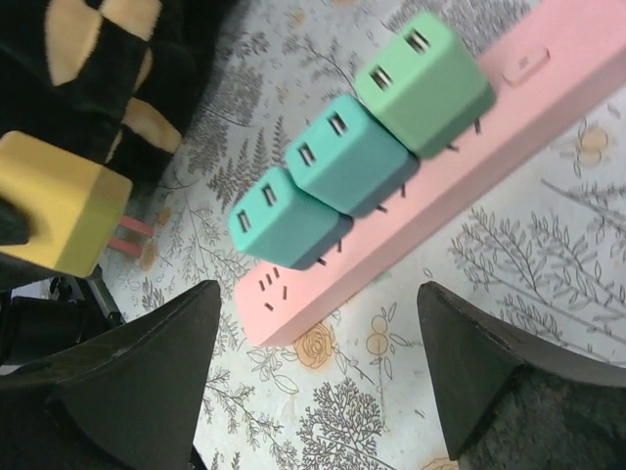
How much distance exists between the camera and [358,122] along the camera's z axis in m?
0.163

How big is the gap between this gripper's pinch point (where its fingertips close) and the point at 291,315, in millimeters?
78

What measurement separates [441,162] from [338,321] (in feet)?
0.340

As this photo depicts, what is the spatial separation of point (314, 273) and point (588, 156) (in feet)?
0.441

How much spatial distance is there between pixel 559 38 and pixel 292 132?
0.578 ft

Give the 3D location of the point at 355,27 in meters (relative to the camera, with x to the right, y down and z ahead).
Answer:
(0.029, -0.141, 0.288)

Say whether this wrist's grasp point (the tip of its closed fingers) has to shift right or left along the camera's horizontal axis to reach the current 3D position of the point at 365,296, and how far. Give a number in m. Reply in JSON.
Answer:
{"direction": "right", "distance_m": 0.026}

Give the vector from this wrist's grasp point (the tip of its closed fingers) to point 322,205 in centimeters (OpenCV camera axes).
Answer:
(0.2, -3.3, 4.1)

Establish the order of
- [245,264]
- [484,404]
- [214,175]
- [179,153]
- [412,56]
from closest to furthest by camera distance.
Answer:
1. [484,404]
2. [412,56]
3. [245,264]
4. [214,175]
5. [179,153]

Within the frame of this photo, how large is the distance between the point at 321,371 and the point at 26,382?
0.615 ft

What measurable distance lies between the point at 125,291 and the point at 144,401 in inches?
13.43

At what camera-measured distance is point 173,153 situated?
1.329 feet

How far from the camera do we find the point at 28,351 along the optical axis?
0.374m

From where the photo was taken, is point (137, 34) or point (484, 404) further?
point (137, 34)

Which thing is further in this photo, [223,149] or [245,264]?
[223,149]

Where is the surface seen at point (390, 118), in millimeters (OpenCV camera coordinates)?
(30, -45, 163)

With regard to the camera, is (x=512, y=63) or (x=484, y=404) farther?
(x=512, y=63)

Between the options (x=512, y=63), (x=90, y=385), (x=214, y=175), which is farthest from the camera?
(x=214, y=175)

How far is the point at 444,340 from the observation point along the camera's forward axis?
120 millimetres

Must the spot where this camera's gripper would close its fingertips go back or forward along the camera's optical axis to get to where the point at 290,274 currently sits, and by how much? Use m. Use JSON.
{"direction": "forward", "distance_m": 0.080}

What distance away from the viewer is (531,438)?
0.071 metres

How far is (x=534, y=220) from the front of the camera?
0.182 metres

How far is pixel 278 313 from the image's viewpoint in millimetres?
229

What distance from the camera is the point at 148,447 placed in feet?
0.297

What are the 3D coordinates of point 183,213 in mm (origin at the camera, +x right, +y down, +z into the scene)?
(-112, -18, 369)

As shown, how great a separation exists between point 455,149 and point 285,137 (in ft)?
0.494

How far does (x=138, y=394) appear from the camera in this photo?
86 millimetres
